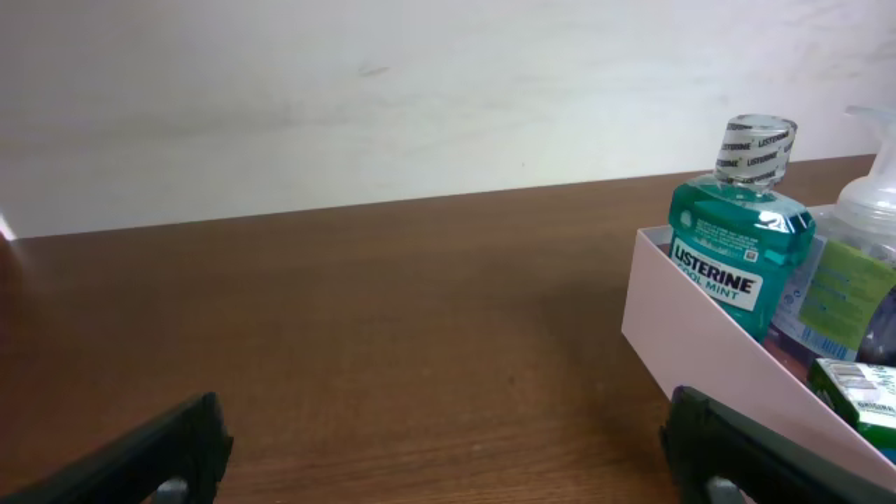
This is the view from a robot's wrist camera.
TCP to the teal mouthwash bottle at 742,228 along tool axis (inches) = 6.2
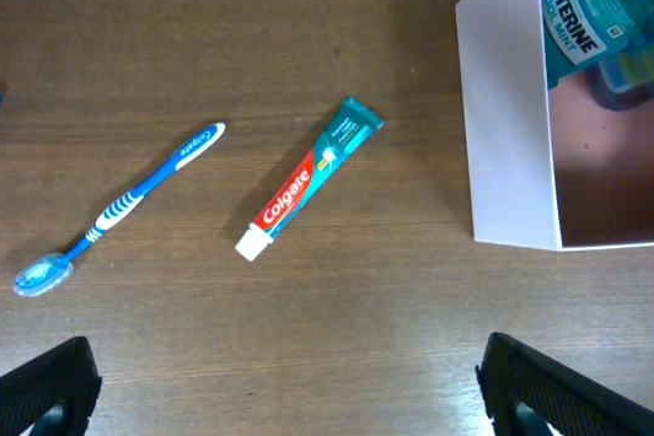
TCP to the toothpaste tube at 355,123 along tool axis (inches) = 9.1
